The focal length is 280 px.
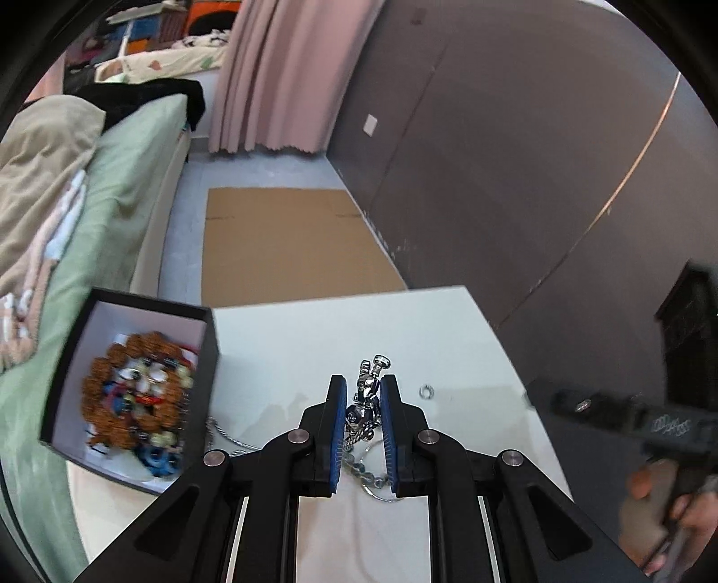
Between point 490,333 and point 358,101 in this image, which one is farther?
point 358,101

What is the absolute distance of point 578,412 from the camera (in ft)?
0.362

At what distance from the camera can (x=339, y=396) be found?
10.5 centimetres

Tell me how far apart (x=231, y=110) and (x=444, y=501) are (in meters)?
1.540

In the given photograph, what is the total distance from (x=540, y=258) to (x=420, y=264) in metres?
0.443

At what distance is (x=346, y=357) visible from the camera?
0.234 metres

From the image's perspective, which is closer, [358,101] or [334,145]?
[358,101]

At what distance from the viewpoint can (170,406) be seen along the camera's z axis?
131mm

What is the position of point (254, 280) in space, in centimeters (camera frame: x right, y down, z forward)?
(-33.0, -9.8, 80.7)

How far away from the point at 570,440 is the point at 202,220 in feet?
4.462

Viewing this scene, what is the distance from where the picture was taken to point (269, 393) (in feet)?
0.634

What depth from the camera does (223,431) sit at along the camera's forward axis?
16.3 cm

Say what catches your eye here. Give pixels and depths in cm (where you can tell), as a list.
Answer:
- tabletop (292, 341): 22.6 cm
- silver pendant (368, 395): 12.3 cm
- small silver metal ring (425, 391)

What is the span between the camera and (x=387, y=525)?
156 mm

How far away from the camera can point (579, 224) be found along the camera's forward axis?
43.4cm

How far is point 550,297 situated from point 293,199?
3.476 feet

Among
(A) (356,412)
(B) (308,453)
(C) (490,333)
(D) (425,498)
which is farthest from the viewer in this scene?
(C) (490,333)

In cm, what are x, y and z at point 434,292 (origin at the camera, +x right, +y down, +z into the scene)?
(8.7, -2.3, 32.0)
